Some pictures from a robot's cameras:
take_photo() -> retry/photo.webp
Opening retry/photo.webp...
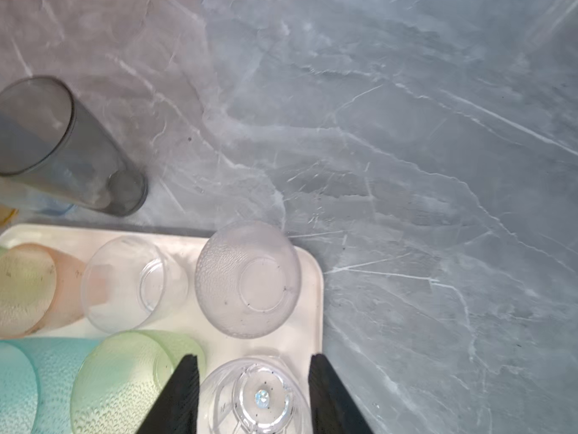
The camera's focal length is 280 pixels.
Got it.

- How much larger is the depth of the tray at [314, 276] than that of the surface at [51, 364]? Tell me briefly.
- By about 10.9 cm.
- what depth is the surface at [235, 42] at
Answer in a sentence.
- I'd say 38.6 cm.
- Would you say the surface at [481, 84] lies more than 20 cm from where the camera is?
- Yep
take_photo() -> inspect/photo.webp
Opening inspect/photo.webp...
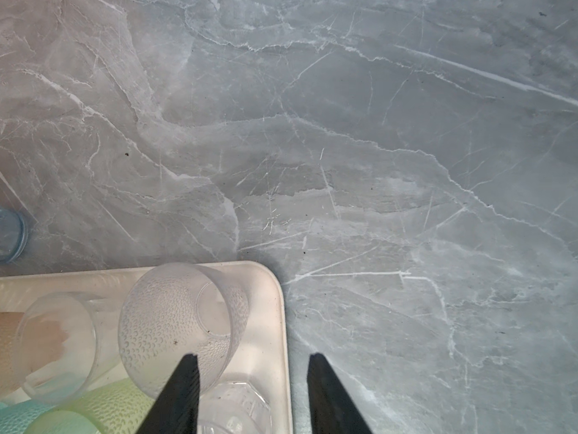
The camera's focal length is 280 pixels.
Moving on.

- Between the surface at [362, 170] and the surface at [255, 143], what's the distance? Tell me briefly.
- About 11.0 cm, straight-line.
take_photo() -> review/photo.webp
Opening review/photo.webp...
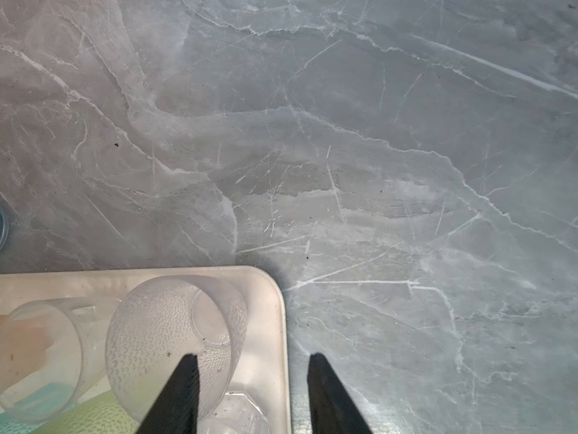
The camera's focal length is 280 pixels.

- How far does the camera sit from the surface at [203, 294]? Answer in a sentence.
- The camera is 15.7 cm from the surface at [203, 294].
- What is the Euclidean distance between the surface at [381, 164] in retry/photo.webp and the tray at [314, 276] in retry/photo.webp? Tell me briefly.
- Straight line: 14.2 cm.
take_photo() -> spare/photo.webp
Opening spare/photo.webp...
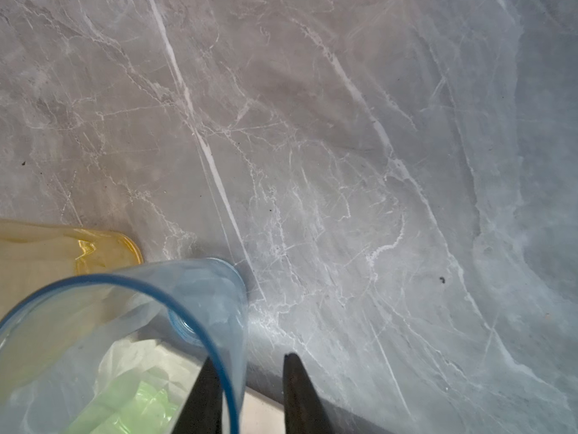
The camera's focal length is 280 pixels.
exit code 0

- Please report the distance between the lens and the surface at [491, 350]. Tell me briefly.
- Estimated at 21.9 cm.
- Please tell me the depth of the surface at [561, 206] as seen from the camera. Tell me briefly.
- 22.1 cm from the camera.
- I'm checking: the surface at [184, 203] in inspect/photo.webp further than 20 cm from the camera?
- Yep
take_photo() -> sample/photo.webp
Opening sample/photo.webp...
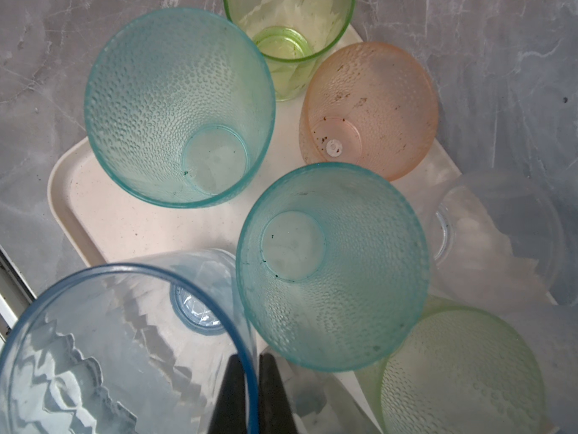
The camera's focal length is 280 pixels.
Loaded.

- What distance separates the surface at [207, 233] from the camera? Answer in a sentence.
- It's roughly 22.4 cm from the lens.
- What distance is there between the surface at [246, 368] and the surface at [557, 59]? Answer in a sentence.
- The distance is about 34.5 cm.
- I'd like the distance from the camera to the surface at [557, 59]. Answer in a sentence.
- I'd estimate 26.8 cm.
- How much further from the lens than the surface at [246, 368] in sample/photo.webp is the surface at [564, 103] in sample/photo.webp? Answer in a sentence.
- My estimate is 18.1 cm.
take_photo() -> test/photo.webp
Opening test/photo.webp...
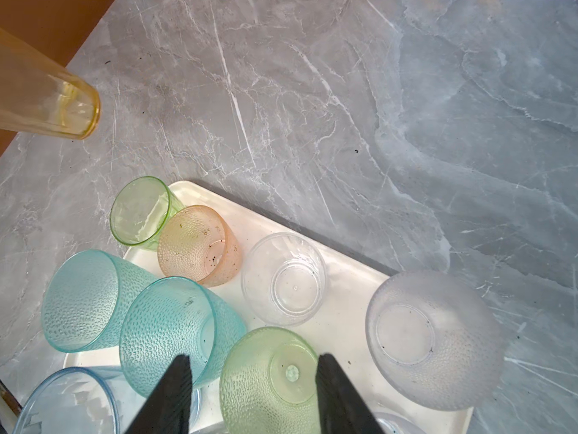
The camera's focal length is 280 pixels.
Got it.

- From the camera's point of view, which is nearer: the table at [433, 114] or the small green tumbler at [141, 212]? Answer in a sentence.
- The closer one is the small green tumbler.
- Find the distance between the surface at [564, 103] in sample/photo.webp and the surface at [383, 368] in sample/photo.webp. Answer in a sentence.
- It's about 27.7 cm.
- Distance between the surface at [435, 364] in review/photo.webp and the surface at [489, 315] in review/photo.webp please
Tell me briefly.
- approx 5.6 cm
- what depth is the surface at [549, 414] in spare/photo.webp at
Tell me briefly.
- Maybe 21.9 cm.
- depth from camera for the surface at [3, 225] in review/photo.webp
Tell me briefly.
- Around 27.1 cm.
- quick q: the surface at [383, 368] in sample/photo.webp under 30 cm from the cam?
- Yep
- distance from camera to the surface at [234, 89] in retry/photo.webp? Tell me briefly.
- Looks like 36.5 cm.
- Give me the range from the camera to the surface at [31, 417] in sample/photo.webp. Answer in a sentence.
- It's about 9.2 cm away.
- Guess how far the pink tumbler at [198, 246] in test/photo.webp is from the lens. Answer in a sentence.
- I'd estimate 26.3 cm.
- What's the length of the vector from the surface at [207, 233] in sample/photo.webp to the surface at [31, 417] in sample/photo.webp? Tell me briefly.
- 14.4 cm
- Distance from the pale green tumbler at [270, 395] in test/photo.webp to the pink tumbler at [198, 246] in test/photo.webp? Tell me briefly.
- 13.1 cm or so.
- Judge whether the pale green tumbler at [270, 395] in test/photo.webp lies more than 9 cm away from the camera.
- Yep
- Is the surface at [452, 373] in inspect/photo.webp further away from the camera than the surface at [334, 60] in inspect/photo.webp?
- Nope
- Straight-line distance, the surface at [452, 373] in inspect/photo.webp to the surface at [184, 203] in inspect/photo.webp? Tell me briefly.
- roughly 27.8 cm
